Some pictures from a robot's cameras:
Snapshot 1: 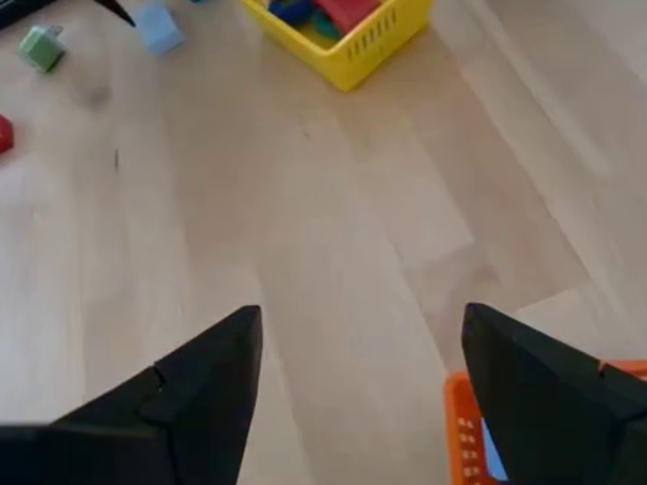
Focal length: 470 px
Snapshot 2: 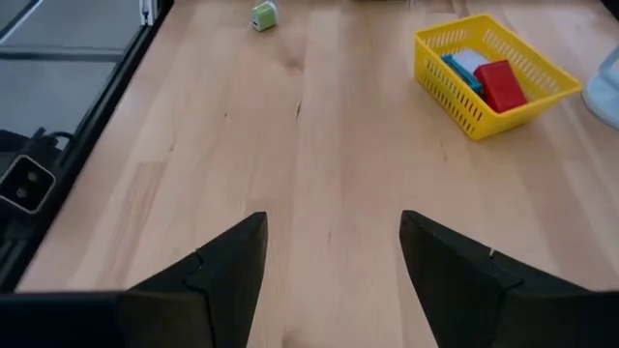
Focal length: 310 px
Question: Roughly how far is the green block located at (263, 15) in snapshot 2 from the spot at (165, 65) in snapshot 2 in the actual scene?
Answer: 158 mm

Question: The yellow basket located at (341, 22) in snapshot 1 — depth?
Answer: 357 mm

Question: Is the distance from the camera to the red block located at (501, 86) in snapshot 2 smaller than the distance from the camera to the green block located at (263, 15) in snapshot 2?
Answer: yes

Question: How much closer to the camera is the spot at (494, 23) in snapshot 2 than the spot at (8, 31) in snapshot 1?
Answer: 176 mm

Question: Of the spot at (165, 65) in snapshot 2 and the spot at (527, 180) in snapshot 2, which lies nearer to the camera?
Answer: the spot at (527, 180) in snapshot 2

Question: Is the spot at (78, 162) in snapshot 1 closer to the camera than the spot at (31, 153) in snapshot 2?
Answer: no

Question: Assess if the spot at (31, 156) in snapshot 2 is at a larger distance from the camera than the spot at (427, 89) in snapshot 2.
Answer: no

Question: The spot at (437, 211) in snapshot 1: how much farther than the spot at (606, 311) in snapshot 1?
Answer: 54 mm

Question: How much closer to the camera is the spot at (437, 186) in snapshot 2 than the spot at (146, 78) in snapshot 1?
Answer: 130 mm

